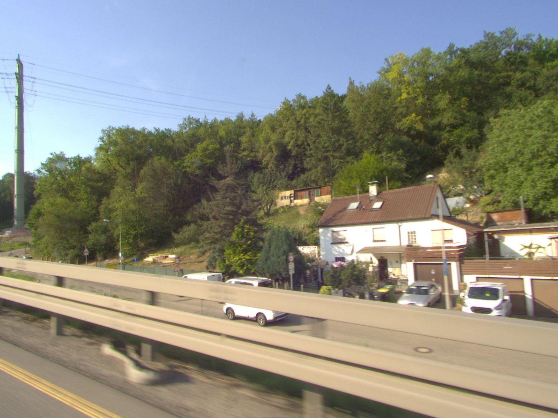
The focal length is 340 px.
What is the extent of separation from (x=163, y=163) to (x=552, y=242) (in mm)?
58533

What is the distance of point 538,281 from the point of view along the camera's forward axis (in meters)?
21.1

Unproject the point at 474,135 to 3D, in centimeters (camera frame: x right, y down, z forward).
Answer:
(3019, -1087, 5361)

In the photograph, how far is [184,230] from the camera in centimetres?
5526

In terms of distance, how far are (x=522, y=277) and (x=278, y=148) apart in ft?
166

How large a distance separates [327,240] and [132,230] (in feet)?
118

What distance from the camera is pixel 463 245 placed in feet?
85.9

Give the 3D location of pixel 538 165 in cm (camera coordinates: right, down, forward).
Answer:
(2262, -363, 3028)

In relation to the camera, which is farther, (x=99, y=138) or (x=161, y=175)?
(x=99, y=138)

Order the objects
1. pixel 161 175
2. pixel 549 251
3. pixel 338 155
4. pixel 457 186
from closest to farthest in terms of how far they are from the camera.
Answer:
pixel 549 251, pixel 457 186, pixel 338 155, pixel 161 175

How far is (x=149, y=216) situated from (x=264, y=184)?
914 inches

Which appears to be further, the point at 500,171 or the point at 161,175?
the point at 161,175

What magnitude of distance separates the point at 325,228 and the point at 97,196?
2308 inches

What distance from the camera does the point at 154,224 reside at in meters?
58.3

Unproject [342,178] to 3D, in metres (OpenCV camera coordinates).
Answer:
(8.20, -3.70, 44.22)

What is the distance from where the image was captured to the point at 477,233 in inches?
1007

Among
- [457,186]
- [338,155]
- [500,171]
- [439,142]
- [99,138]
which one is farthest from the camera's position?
[99,138]

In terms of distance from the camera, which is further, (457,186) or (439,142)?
(439,142)

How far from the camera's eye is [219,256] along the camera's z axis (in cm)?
2932

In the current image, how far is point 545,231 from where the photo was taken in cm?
2557

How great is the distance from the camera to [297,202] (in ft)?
196

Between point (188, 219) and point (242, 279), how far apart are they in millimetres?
43488

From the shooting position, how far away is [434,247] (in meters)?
27.6
